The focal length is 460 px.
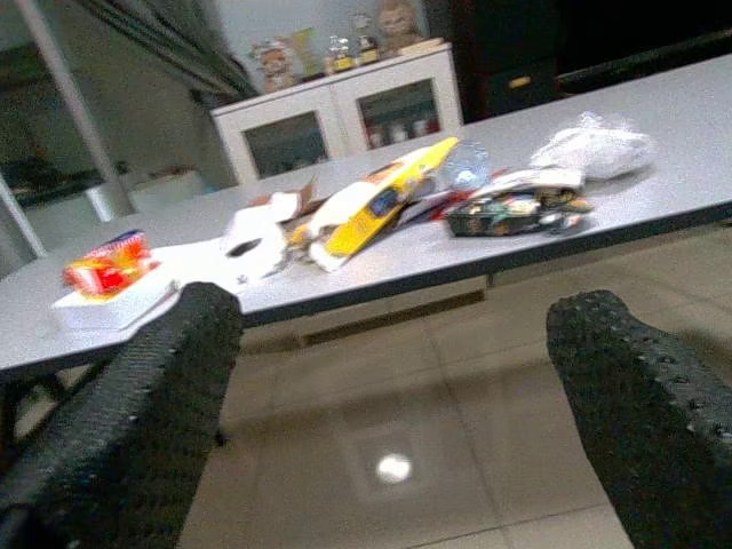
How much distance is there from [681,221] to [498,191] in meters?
0.159

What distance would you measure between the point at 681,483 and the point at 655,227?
0.401 metres

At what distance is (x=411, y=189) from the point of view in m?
0.527

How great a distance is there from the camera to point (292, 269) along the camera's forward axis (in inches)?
21.05

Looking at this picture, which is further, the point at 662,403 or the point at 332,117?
the point at 332,117

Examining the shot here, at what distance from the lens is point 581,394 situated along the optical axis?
3.54 inches

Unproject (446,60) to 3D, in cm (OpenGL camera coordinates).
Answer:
(24.0, 61.9, -137.3)

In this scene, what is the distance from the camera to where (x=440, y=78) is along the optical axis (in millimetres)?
1394

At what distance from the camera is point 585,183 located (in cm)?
49.4

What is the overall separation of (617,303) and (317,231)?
1.346ft

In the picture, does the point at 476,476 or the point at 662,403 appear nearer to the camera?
the point at 662,403

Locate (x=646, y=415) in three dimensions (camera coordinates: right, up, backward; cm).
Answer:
(4.3, -2.2, -7.0)

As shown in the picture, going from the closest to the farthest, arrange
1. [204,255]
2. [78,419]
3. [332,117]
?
[78,419], [204,255], [332,117]

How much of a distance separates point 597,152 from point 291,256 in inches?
14.32

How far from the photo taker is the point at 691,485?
0.061 metres

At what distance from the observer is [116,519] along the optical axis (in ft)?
0.204

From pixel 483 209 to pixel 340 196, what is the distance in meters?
0.153

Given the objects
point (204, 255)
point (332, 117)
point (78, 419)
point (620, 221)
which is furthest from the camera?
point (332, 117)

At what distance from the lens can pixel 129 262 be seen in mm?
568

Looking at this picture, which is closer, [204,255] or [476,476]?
[204,255]

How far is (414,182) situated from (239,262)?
22.5cm

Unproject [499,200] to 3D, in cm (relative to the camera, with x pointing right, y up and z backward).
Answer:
(13.2, 6.7, -45.7)

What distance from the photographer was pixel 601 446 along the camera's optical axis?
0.084 meters
